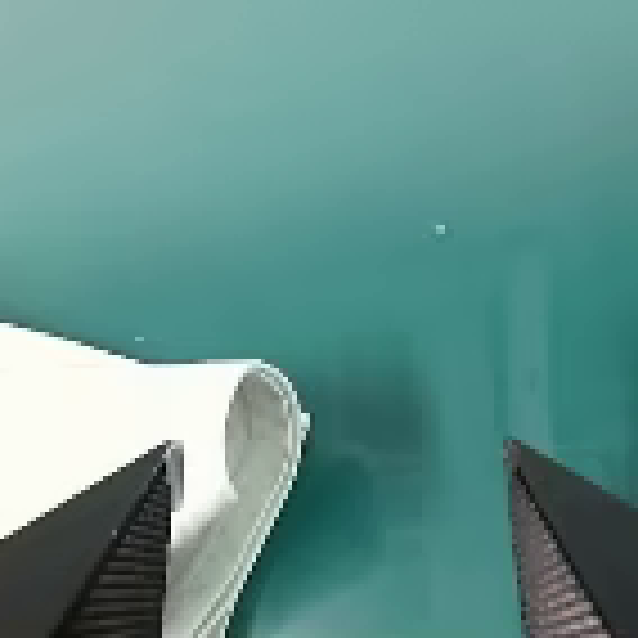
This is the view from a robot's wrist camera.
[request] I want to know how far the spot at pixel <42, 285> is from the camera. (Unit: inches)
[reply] Looks like 19 in.
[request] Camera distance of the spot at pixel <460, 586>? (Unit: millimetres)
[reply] Estimated at 382 mm.
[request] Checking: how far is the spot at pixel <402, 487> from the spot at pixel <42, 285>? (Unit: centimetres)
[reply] The distance is about 20 cm.
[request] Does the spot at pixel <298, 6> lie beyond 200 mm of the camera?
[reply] yes
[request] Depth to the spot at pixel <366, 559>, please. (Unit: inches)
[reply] The spot at pixel <366, 559> sits about 16 in away.
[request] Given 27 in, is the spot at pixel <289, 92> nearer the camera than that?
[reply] yes
